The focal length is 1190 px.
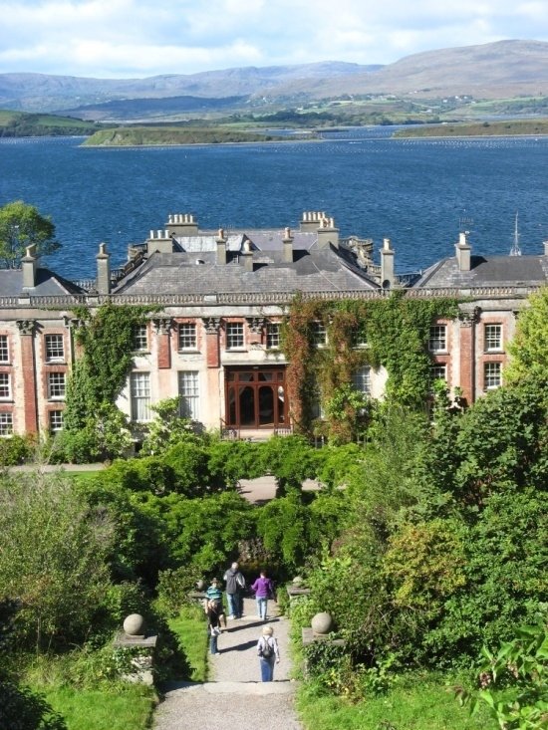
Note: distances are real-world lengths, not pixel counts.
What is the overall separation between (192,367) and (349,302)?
24.3 feet

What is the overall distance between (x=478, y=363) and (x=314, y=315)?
7.54 m

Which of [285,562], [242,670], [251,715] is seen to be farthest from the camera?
[285,562]

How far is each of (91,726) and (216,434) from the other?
2933 centimetres

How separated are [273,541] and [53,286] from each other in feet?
73.0

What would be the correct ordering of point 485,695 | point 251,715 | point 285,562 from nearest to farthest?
point 485,695 < point 251,715 < point 285,562

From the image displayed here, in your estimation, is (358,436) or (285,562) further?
(358,436)

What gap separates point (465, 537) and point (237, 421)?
85.8 feet

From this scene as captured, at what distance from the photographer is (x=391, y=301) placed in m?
51.5

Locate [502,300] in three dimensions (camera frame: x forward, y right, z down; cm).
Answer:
(5181, 996, -282)

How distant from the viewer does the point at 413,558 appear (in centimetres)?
2612

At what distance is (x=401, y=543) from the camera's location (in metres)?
26.8

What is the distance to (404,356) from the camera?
51500 millimetres

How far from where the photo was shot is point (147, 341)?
52.0m

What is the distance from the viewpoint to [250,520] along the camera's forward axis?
36.4 m

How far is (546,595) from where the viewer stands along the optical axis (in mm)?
25578

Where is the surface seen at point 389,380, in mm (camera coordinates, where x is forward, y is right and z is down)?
(51719, 5003, 693)

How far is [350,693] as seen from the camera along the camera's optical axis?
24.0 meters

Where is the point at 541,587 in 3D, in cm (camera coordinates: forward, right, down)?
(2530, 569, 472)

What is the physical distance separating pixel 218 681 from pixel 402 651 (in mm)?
4545

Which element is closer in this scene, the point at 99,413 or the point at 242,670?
the point at 242,670

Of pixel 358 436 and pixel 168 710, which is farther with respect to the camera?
pixel 358 436

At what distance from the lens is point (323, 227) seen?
61.4 meters
